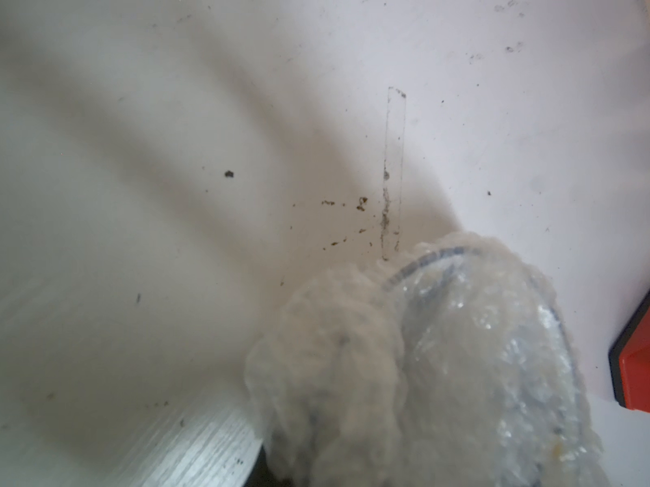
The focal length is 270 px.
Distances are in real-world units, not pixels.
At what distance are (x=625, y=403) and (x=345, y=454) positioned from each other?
0.371 metres

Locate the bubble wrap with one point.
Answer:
(456, 345)

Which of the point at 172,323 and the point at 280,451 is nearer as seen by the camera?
the point at 280,451

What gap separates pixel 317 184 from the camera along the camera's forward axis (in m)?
0.119

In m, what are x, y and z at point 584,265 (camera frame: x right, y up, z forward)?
(0.225, -0.018, 0.244)

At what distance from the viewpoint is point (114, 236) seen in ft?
0.279

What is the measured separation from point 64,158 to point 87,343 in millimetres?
53

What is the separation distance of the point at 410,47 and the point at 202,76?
0.354 feet

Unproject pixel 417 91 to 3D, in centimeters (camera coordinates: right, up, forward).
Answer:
(4.9, 7.6, 14.6)

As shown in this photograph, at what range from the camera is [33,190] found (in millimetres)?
76

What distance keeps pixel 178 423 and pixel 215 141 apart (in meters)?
0.096

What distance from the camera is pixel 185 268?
0.095 m

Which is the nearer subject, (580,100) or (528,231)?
(528,231)

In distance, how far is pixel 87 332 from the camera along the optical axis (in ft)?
0.270

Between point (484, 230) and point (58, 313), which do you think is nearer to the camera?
point (58, 313)

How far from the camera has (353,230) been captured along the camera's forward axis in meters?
0.128

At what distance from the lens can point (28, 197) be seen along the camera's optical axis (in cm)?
7.5

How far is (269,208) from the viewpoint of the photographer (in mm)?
109
